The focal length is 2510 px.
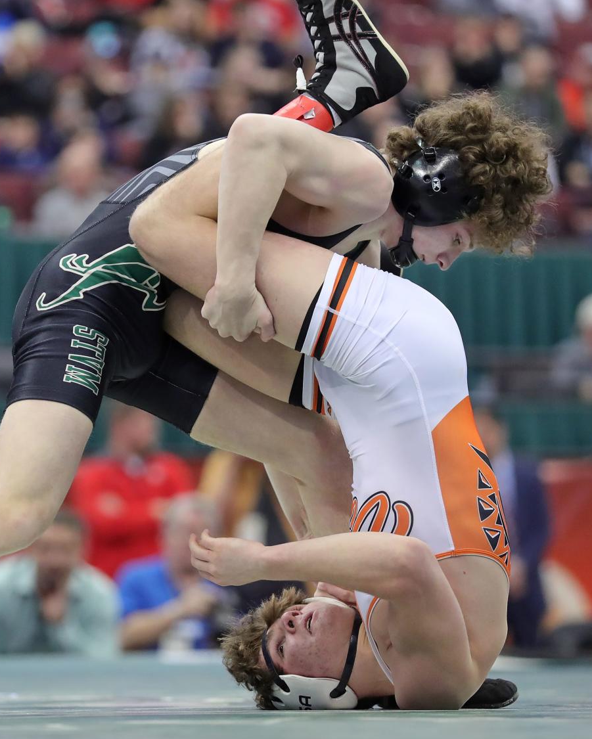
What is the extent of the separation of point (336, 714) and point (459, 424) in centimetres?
75

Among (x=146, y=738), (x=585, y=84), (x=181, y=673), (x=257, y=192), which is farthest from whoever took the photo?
(x=585, y=84)

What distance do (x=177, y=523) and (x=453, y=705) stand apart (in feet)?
17.5

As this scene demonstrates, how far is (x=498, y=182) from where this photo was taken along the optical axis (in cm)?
585

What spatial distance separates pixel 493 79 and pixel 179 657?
9.38 meters

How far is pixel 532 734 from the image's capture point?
4.07 m

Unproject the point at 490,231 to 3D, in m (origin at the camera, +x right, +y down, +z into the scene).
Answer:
(0.46, -0.33, 5.94)

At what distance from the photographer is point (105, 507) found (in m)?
11.9

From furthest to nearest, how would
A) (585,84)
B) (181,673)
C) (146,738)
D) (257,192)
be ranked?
(585,84) → (181,673) → (257,192) → (146,738)

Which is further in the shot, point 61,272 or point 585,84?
point 585,84

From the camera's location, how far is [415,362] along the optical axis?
5414mm

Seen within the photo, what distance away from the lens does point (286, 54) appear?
1866 centimetres

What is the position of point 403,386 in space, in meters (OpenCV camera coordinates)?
(0.23, 0.04, 5.40)

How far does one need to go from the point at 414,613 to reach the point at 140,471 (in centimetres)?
694

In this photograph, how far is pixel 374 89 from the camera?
5779mm

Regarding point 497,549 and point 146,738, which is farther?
point 497,549

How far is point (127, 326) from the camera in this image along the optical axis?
5.97 metres

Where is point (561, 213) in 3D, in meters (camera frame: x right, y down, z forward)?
(1.85, -1.08, 17.47)

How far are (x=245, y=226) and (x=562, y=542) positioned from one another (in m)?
7.76

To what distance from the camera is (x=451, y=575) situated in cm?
535

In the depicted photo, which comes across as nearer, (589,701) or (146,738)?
(146,738)

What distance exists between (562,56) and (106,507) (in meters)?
11.2

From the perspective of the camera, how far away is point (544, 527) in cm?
1206
